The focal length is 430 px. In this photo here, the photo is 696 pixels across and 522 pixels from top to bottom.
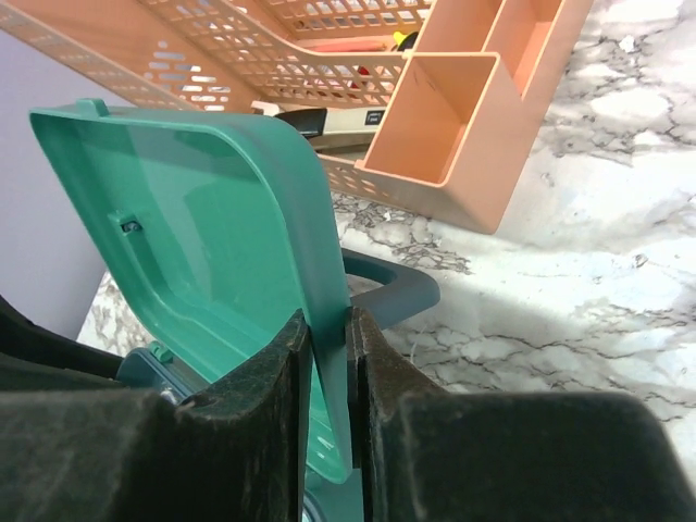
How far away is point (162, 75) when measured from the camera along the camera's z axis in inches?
15.98

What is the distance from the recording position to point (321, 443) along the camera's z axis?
19.1 centimetres

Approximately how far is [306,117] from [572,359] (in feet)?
0.901

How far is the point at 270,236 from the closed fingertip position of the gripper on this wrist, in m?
0.052

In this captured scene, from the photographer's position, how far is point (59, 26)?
0.337 m

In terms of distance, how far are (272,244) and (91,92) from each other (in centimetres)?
57.9

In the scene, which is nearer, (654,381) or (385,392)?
(385,392)

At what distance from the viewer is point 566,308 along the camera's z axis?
266mm

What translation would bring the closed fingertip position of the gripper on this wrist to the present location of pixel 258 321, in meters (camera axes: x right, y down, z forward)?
(-0.044, 0.014, 0.088)

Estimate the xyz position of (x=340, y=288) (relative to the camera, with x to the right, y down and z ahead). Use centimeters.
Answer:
(-0.3, 0.8, 13.1)

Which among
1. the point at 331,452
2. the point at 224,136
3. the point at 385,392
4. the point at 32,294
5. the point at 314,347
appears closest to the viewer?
the point at 385,392

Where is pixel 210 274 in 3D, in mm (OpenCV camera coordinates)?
(-82, 7, 252)

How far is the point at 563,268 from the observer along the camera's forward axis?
0.272 meters

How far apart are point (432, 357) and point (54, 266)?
599 mm

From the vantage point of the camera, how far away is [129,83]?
0.320 m

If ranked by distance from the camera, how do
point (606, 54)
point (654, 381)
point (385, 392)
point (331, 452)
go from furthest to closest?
point (606, 54)
point (654, 381)
point (331, 452)
point (385, 392)

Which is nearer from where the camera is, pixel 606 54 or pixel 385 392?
pixel 385 392

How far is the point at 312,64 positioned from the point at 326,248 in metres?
0.285

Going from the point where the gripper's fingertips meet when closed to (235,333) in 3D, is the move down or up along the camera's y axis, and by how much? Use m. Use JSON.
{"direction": "down", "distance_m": 0.023}

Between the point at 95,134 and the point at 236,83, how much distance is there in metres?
0.254

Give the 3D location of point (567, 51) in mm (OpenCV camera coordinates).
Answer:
(153, -149, 299)

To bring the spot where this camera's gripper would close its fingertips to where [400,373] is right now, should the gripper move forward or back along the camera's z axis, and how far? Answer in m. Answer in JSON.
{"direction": "back", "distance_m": 0.062}

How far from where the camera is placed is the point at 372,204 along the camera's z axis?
377 mm

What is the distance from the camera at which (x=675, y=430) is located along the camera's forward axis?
0.724ft

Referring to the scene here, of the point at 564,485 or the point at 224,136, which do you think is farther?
the point at 224,136

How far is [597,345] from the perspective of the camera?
0.251 m

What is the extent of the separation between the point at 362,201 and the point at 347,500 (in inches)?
9.89
